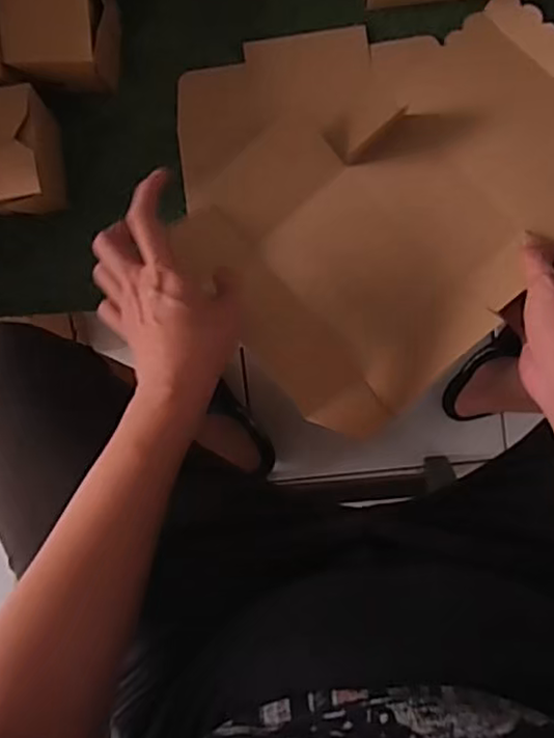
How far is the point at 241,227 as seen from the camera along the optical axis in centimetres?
62.3

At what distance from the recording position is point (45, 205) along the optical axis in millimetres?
626

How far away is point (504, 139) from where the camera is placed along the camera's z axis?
1.964ft

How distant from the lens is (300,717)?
34.1cm

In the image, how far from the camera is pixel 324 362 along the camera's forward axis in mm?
606

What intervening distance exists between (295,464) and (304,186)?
545 mm

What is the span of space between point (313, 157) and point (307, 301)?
0.462ft

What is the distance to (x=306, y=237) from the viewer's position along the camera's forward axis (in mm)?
629

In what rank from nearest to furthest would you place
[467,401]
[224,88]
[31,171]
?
[31,171], [224,88], [467,401]

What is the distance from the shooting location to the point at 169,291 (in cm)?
50.2

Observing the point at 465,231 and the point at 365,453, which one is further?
the point at 365,453

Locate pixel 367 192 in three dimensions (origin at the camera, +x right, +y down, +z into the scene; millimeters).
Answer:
(88, -170, 630)

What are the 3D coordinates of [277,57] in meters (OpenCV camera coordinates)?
(0.002, -0.306, 0.644)

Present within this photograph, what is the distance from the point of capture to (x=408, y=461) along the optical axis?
3.458 ft

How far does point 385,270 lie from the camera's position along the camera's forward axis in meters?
0.620

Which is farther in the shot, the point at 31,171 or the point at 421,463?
the point at 421,463

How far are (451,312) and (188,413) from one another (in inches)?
10.50

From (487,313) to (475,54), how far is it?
0.843ft

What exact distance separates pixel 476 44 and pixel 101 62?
1.157 feet

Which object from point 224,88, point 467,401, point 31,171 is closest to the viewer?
point 31,171

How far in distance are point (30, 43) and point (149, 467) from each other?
15.62 inches

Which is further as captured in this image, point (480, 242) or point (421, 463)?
point (421, 463)

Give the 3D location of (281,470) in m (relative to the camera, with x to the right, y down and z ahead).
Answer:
(0.010, 0.161, 1.066)
